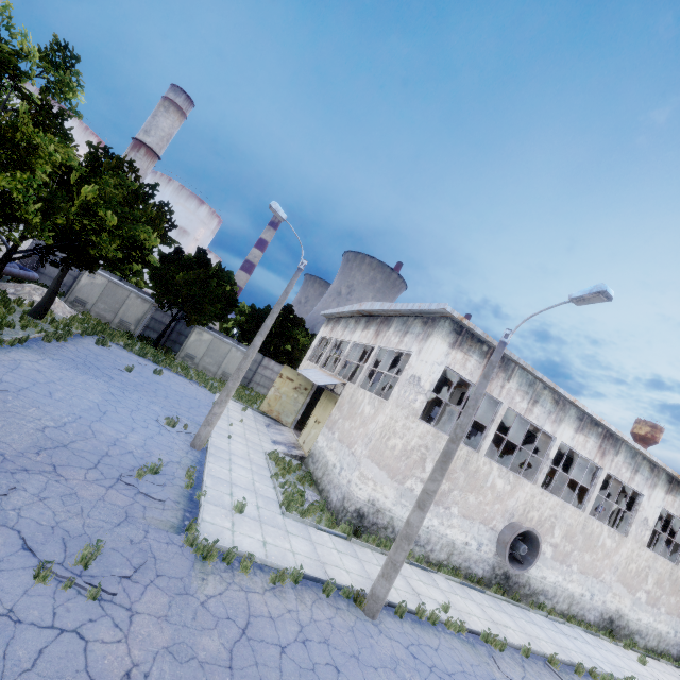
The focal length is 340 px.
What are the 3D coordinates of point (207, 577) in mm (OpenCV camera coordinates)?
(-2906, 5216, 7469)

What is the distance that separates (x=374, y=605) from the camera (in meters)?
9.19

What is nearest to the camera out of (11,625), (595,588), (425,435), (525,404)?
(11,625)

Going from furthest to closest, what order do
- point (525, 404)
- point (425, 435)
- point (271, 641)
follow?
point (525, 404)
point (425, 435)
point (271, 641)

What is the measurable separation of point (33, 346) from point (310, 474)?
543 inches

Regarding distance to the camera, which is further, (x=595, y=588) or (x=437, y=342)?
(x=595, y=588)

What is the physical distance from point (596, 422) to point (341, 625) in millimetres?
16936

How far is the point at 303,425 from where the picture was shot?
29172mm

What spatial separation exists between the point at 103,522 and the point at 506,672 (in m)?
12.0

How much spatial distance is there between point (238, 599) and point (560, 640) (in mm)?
16014

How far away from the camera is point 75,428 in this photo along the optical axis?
1037cm

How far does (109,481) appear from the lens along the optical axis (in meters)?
8.81

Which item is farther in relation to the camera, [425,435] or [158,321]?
[158,321]

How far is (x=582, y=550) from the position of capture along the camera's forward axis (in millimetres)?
18328

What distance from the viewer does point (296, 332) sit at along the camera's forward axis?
124ft

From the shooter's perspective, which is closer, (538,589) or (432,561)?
(432,561)

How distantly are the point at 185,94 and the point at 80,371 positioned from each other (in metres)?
79.5

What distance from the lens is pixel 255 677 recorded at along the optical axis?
5.87 metres

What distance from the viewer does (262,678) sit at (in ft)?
19.4

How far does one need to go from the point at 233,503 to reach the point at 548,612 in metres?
17.6

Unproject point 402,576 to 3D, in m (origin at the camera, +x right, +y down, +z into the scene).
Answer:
(2.31, 8.77, 12.62)

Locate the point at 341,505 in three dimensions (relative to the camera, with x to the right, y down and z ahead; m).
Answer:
(0.07, 6.94, 14.28)

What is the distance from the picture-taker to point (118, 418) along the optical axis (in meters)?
12.6
